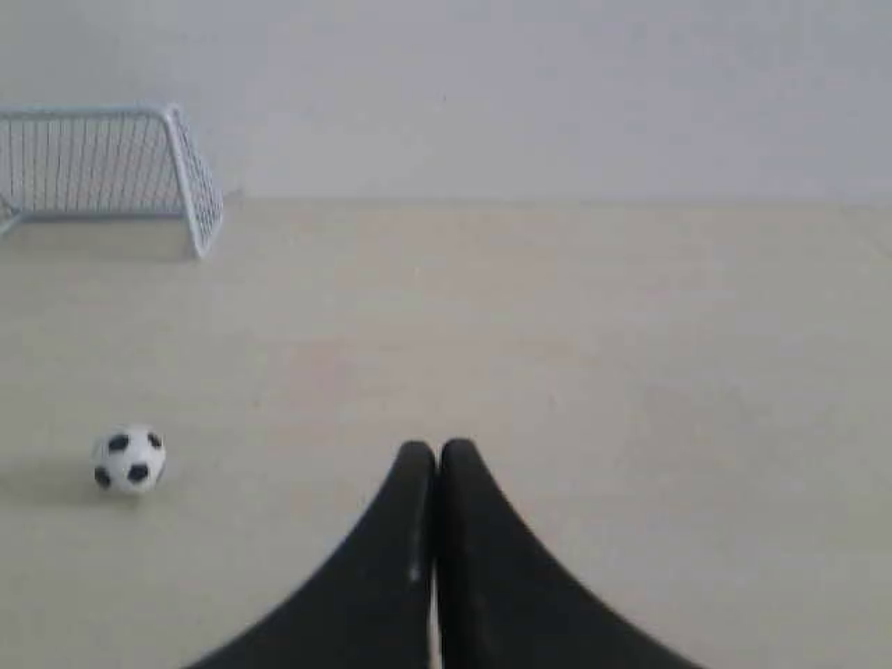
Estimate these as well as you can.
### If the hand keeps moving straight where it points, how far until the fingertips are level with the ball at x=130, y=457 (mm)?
The ball at x=130, y=457 is 194 millimeters ahead.

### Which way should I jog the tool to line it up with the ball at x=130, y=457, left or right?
Left!

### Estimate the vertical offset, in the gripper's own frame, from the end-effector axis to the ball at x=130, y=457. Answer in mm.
It's 117 millimeters down in the gripper's frame.

